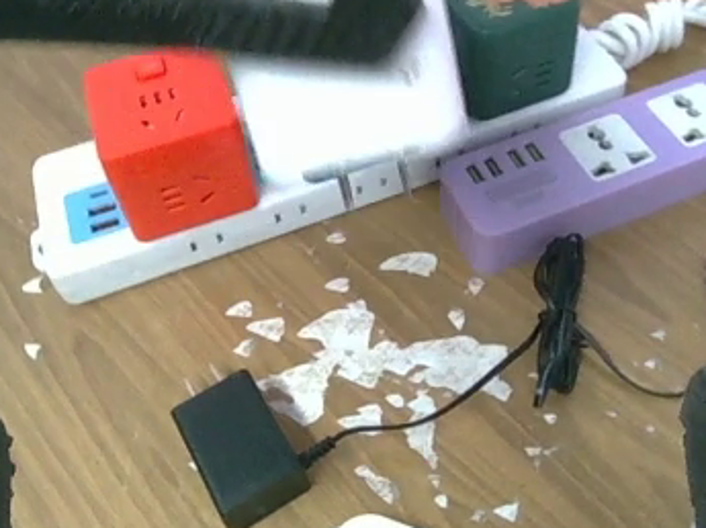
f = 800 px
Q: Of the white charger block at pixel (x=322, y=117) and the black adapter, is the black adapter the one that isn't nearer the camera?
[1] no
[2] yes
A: 2
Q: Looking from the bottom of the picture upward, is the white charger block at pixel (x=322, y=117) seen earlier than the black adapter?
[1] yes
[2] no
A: 2
